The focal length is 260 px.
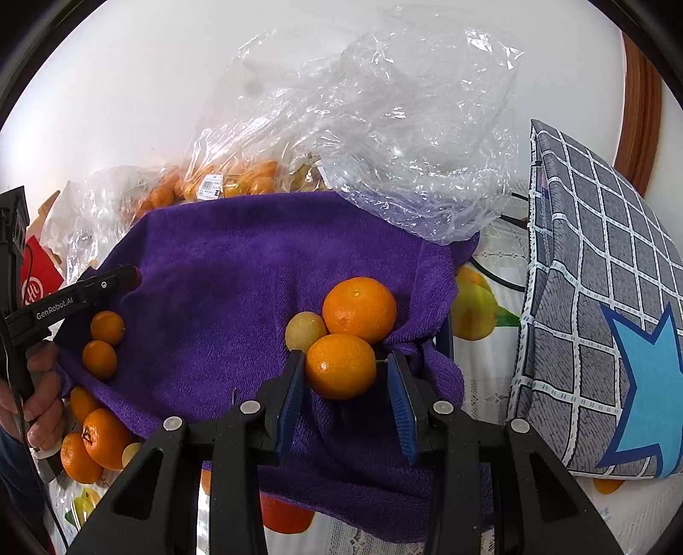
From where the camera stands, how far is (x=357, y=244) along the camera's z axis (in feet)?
0.669

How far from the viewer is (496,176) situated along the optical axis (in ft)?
0.516

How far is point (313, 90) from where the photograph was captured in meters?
0.238

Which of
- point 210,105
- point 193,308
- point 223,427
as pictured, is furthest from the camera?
point 210,105

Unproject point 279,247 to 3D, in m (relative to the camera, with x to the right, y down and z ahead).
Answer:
(-0.057, -0.037, 0.217)

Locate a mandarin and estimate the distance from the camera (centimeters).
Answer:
(340, 366), 10.7 centimeters

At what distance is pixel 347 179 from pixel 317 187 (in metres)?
0.047

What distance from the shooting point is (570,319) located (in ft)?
0.407

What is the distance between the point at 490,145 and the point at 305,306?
0.589 ft

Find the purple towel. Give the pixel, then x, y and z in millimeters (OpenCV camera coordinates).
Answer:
(222, 273), at (-105, -15, 206)

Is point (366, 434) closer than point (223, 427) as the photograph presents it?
No

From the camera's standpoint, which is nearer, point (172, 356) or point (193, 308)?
point (172, 356)

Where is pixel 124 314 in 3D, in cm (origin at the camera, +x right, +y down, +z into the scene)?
(-21.1, 2.2, 18.4)

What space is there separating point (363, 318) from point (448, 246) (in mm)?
73

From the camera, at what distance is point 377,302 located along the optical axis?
5.28 inches

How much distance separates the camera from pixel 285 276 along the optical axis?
192 millimetres

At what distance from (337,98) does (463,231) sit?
19.4cm

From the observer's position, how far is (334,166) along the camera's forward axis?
21.6 cm

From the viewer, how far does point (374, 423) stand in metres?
0.115
